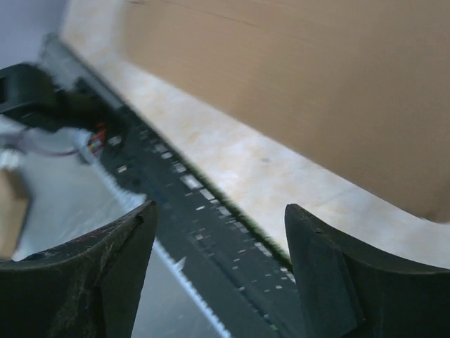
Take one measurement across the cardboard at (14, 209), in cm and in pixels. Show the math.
Real span ≈ 20.5 cm
Edge pixels: (14, 172), (14, 251)
Span in pixels = 251 − 172 = 79 px
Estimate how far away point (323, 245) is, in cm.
9.0
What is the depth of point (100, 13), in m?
0.503
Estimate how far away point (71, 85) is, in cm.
56.0
